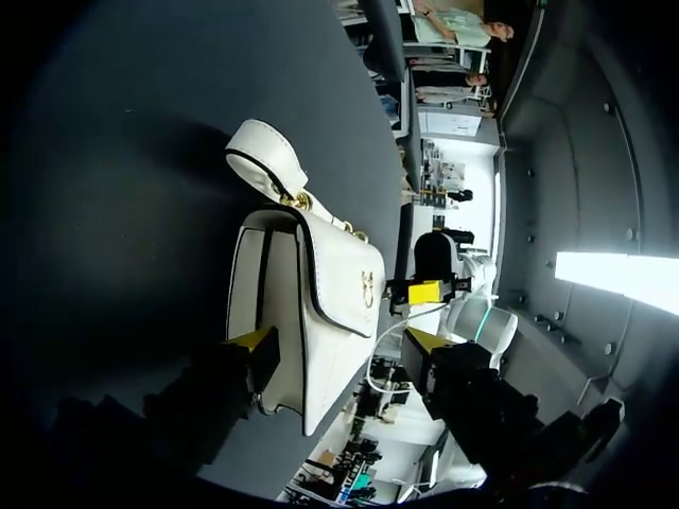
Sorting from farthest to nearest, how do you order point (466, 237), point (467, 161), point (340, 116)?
point (467, 161), point (466, 237), point (340, 116)

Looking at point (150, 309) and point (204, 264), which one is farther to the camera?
point (204, 264)

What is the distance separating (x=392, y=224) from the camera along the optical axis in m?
0.68

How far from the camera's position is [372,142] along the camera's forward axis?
0.39 metres

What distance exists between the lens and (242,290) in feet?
0.40

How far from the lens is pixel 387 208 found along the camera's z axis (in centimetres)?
59.1

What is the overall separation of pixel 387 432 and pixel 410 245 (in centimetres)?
567.2

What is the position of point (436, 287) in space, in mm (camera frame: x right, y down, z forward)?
(113, 41, 241)

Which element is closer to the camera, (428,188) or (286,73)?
(286,73)

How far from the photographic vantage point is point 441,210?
16.301 ft

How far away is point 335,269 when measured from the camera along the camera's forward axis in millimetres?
133

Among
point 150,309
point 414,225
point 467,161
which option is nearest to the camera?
point 150,309

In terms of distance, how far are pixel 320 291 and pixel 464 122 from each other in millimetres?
5057

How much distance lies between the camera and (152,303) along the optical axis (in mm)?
77

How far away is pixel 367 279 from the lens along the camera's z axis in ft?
0.64

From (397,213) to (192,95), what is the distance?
2.442 ft

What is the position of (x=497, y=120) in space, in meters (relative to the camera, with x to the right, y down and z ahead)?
(4.041, -3.385, 3.932)

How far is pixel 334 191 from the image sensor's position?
25.9 cm

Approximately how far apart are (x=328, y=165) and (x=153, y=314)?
216mm

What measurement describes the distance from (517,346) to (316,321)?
6.07 meters

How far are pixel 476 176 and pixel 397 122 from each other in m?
4.85

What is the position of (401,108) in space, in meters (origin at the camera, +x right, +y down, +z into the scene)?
(0.447, -1.031, 1.329)
